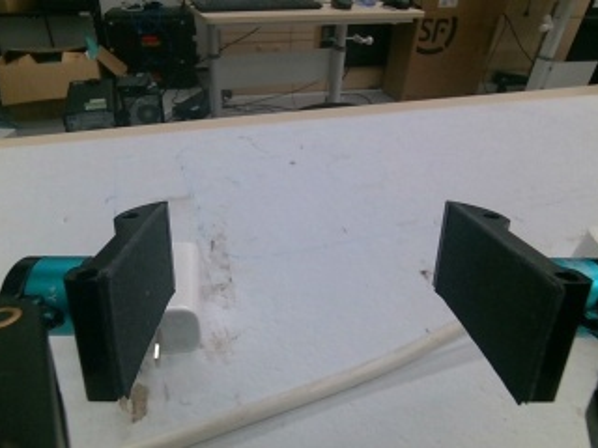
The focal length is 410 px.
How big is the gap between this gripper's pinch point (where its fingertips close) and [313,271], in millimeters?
124

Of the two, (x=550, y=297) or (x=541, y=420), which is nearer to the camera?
(x=550, y=297)

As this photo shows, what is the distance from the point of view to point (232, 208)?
287 millimetres

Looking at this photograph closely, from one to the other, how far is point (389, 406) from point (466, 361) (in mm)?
47

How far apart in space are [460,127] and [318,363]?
0.342 metres

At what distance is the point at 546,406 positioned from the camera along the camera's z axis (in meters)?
0.176

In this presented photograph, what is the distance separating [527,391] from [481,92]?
307.7 cm

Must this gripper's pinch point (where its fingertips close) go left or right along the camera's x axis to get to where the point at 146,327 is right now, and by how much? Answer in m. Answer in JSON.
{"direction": "left", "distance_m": 0.034}

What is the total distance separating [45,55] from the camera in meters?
2.151

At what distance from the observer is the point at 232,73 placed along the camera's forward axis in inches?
74.71

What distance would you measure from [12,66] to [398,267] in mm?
2390

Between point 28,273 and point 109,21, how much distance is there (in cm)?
273.5

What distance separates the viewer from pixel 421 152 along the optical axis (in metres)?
0.381

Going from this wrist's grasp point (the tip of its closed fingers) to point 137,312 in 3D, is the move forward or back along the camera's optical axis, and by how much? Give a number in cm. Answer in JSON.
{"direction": "back", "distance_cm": 3.3}

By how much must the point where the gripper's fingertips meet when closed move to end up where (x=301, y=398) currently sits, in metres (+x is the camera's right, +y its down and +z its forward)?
(0.000, 0.064, 0.053)

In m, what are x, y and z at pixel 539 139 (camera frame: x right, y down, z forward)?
(0.240, -0.086, 0.424)

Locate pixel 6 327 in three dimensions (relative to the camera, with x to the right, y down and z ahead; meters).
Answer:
(-0.046, 0.016, 0.060)

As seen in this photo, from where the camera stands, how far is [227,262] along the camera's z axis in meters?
0.238

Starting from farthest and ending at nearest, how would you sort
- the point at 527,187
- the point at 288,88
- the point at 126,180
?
the point at 288,88 > the point at 527,187 > the point at 126,180

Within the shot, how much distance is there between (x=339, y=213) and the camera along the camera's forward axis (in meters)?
0.289

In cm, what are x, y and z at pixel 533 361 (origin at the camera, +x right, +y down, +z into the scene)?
(4.3, 2.5, 7.7)

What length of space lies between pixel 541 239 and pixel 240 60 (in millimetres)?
1831

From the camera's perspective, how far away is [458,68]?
2.608m

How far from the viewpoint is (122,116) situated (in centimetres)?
143.2

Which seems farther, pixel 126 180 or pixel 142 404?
pixel 126 180

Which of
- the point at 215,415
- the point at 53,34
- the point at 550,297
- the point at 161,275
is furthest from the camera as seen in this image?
the point at 53,34

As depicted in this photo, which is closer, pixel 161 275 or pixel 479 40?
pixel 161 275
